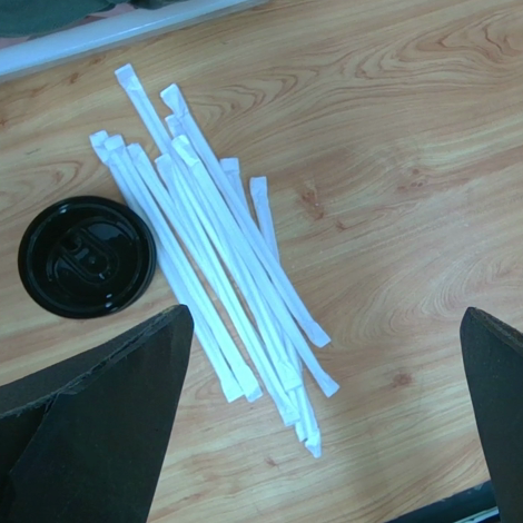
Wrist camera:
Input: Depth estimate for the black lid, please. (in centimetres)
Output: 36.3 cm.
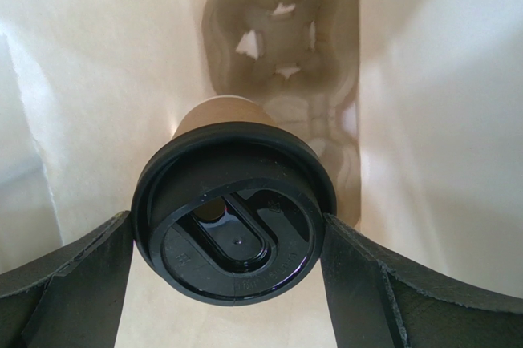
Input: Depth estimate for the black lid at pixel column 233, row 198, please. (in centimetres)
Output: 12.3 cm.
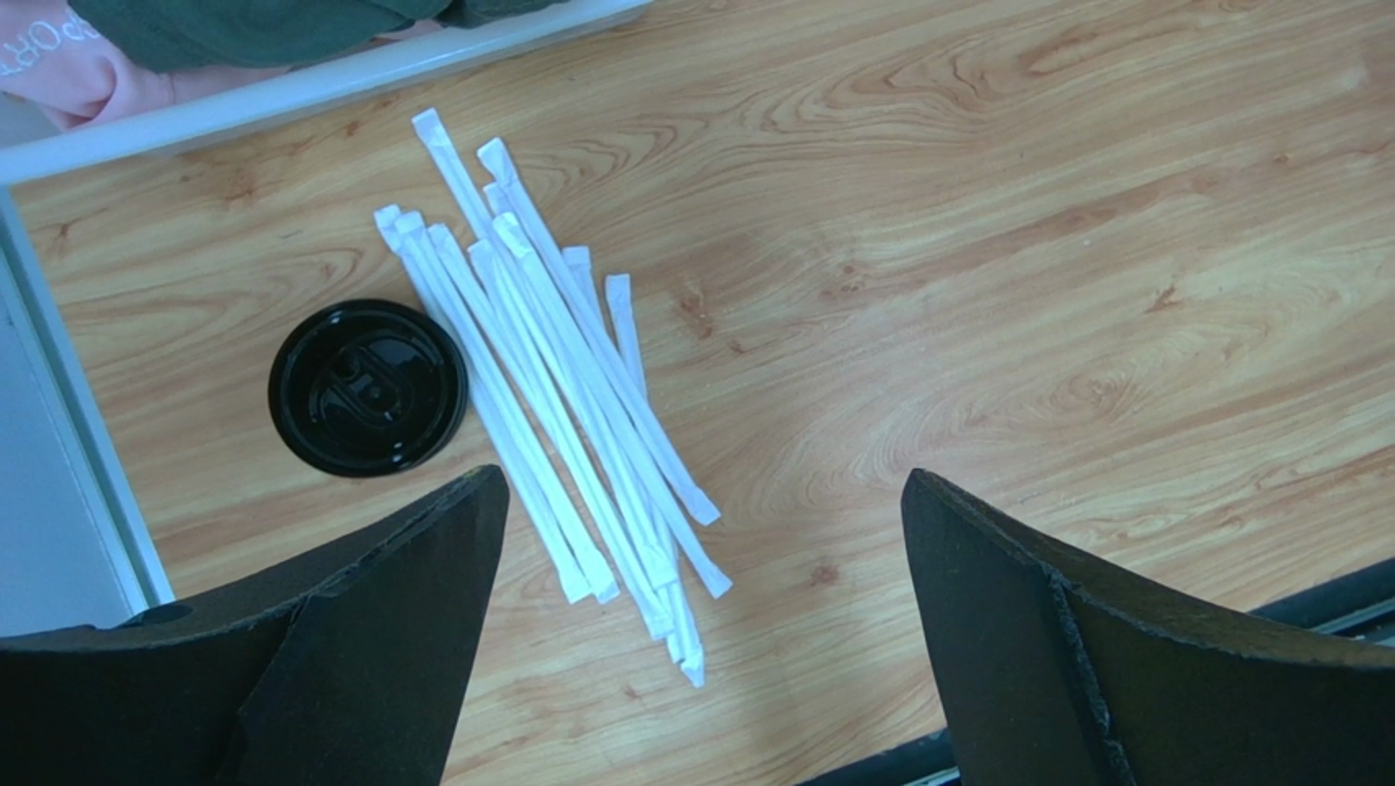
Input: Depth estimate for the black lid, please. (in centimetres)
Output: 36.7 cm.
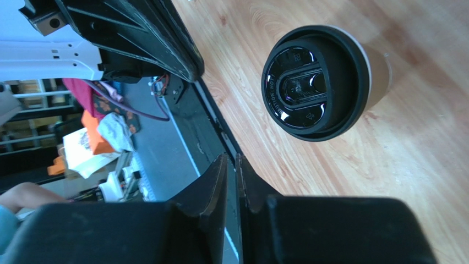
Input: Depth estimate for the black lid at pixel column 315, row 74, please. (in centimetres)
Output: 16.5 cm.
